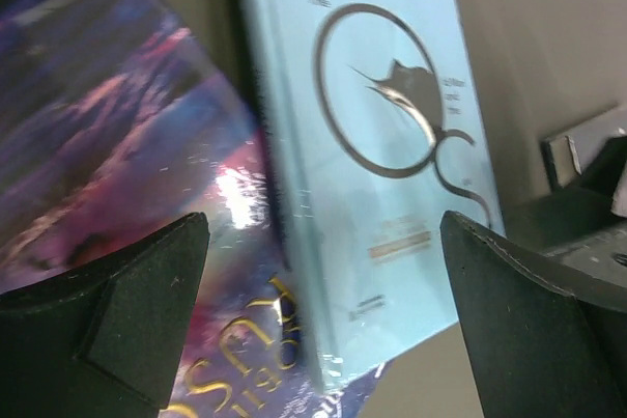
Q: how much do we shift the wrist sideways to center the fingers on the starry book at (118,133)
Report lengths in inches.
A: 2.9 left
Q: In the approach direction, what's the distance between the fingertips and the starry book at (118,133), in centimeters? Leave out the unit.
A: 2.0
